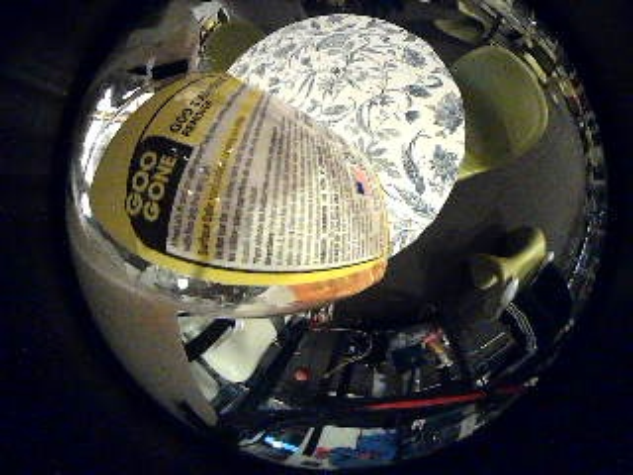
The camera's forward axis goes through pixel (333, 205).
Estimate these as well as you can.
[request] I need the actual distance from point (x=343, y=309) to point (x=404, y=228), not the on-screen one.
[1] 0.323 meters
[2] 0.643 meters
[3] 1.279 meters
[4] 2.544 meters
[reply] [3] 1.279 meters
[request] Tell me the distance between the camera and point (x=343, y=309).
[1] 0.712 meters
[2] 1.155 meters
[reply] [2] 1.155 meters
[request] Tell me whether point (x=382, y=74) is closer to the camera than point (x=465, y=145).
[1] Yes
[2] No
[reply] [1] Yes
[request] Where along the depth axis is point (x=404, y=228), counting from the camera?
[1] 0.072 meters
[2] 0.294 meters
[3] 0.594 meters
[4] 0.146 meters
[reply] [2] 0.294 meters
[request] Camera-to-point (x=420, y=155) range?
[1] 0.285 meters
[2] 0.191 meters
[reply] [1] 0.285 meters
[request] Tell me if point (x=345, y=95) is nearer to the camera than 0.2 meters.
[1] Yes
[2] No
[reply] [2] No
